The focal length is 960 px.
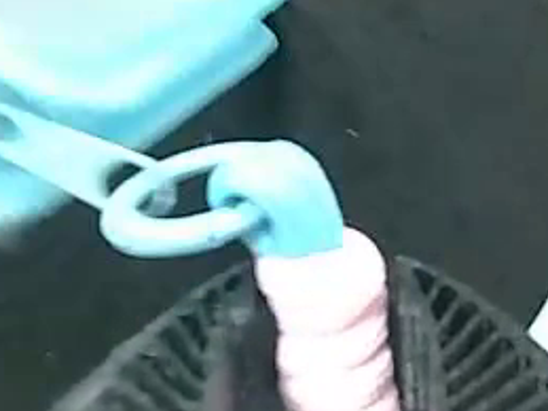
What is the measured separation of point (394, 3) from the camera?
30.4cm

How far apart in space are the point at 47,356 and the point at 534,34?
176 mm

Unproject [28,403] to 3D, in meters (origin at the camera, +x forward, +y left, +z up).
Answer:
(0.259, 0.061, -0.050)

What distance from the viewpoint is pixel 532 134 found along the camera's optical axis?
29.3 centimetres

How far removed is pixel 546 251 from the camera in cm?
28.1

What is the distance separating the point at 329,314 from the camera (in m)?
0.126

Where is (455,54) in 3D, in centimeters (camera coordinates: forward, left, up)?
(29.9, -5.8, 4.8)

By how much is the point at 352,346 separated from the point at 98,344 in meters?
0.149

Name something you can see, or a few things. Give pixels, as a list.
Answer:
- blue ring (168, 204)

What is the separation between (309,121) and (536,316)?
0.290 feet

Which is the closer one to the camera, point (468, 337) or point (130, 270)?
point (468, 337)

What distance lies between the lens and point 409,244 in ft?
0.916

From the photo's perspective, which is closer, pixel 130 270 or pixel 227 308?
pixel 227 308

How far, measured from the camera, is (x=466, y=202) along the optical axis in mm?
284

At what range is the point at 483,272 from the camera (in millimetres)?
278

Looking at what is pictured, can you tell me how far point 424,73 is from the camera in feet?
0.973
